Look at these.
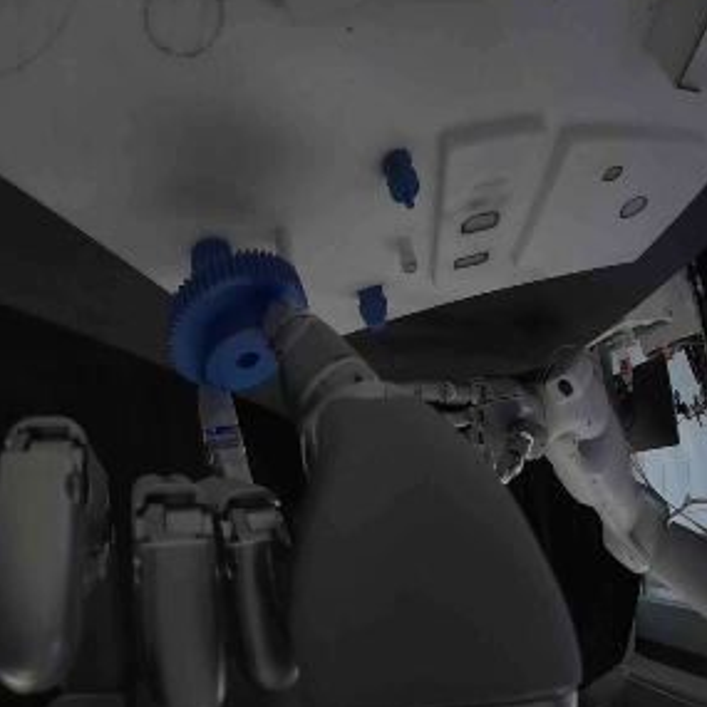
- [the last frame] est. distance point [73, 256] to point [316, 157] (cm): 12.9
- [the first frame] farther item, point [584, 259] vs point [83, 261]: point [584, 259]
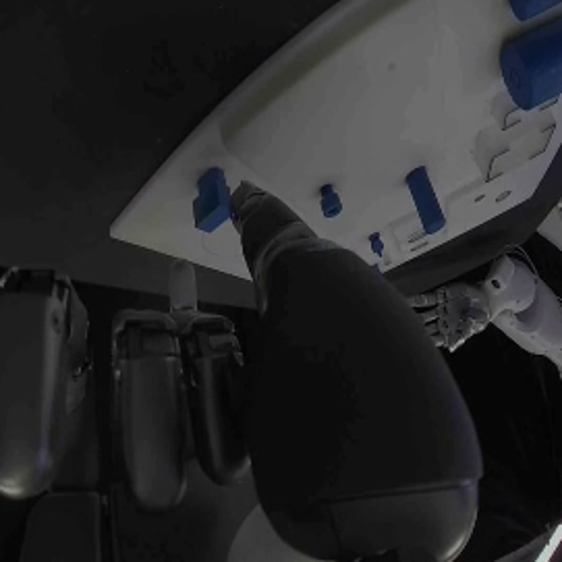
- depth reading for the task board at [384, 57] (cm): 10.5
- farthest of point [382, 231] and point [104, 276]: point [382, 231]
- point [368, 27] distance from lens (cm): 9.3
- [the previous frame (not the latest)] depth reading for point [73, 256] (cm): 13.5
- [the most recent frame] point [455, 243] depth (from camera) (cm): 43.5
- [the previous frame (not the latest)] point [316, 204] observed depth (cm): 16.4
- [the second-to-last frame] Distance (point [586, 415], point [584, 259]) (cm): 16.9
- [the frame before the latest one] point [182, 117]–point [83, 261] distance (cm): 9.4
